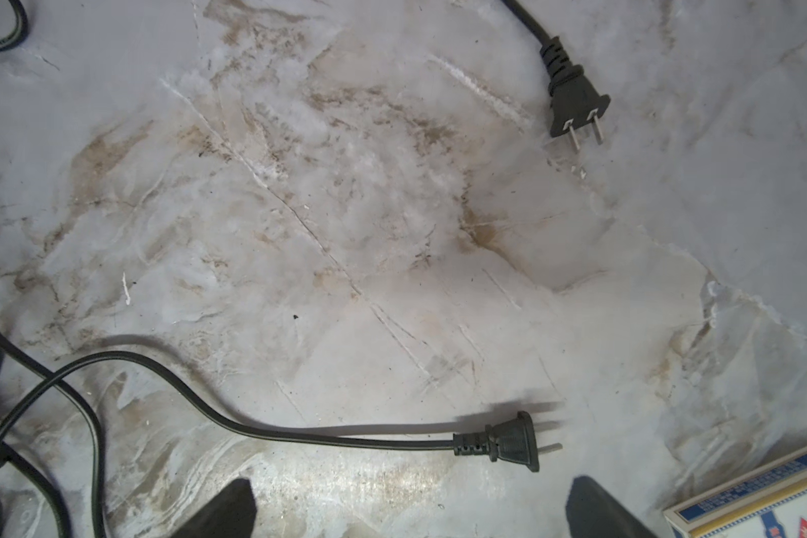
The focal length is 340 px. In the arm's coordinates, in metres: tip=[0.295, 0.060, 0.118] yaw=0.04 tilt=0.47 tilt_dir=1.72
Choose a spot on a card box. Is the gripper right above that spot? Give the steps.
Card box: at (785, 531)
Going straight down, the gripper lands at: (424, 396)
Gap right in the picture ≈ 0.189 m
Gap up in the picture ≈ -0.059 m
Picture right, in the arm's axes = (cos(yaw), sin(yaw)) = (cos(0.04), sin(0.04)) = (0.999, 0.040)
Picture up, in the arm's axes = (-sin(yaw), cos(yaw)) = (-0.040, 0.999)
Move = gap right · picture right + gap up · picture up = 0.189 · (0.999, 0.040) + (-0.059) · (-0.040, 0.999) = (0.191, -0.051) m
Goal = tip + move = (0.295, 0.060) + (0.191, -0.051) = (0.486, 0.009) m
Distance to move = √(0.191² + (-0.051)²) = 0.198 m
Lined up (within 0.02 m)? 0.198 ≥ 0.02, so no
